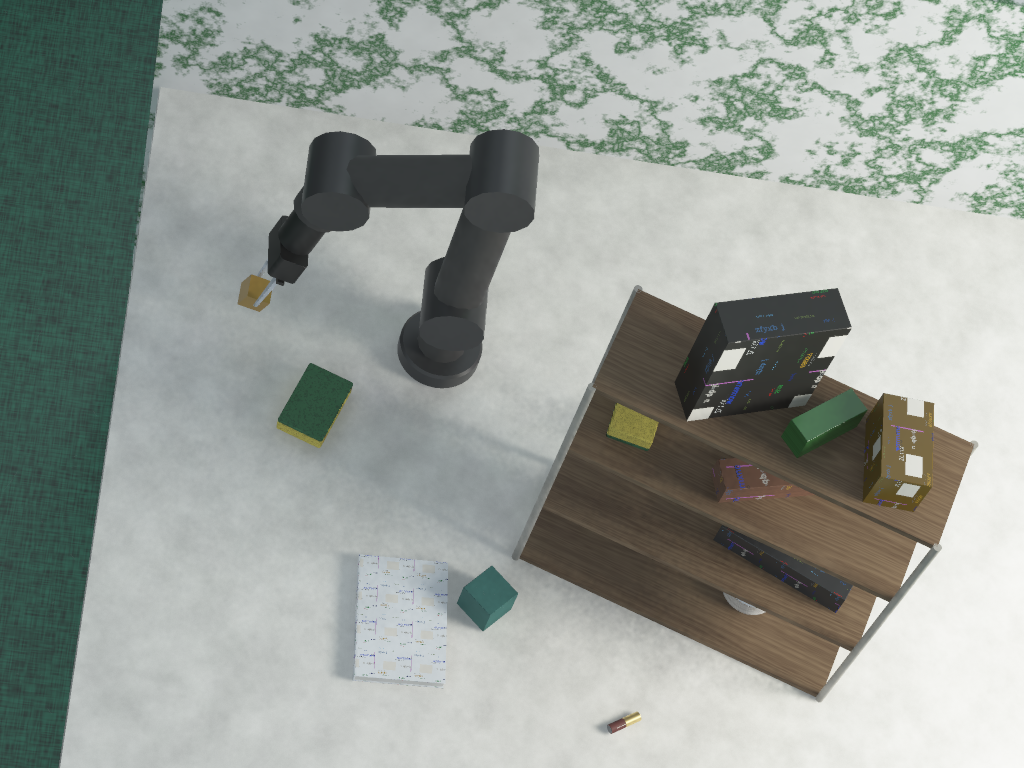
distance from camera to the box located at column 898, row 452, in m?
3.14
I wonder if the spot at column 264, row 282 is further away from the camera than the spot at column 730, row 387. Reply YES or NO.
YES
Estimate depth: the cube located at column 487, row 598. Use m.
3.51
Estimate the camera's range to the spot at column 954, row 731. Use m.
3.62
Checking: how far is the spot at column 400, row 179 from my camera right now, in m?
3.40
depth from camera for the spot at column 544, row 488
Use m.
3.42
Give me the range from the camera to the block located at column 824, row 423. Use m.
3.17
